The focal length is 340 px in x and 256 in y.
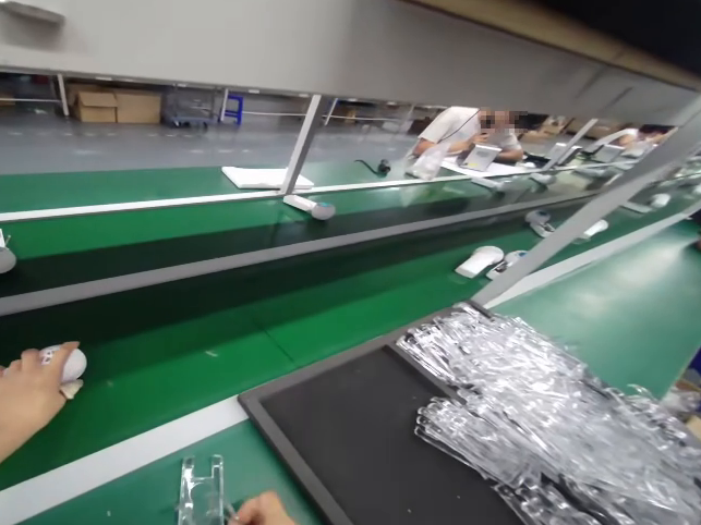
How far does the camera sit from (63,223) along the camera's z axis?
0.592m

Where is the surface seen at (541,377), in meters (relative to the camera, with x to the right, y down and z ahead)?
(0.267, 0.229, 0.612)

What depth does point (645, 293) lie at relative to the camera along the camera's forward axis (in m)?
1.246

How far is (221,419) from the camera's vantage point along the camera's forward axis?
1.248ft

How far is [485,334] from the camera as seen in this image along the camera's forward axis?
26.27 inches

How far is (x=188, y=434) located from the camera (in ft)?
1.132

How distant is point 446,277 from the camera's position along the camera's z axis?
3.155ft

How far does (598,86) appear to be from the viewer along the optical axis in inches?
12.76

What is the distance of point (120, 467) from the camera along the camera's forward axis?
0.290 m

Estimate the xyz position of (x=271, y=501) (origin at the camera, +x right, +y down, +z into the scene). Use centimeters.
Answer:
(-6.7, 28.4, 28.4)

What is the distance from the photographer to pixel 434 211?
2.541 m

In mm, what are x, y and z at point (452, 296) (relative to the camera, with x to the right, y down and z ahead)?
(213, 104, 879)
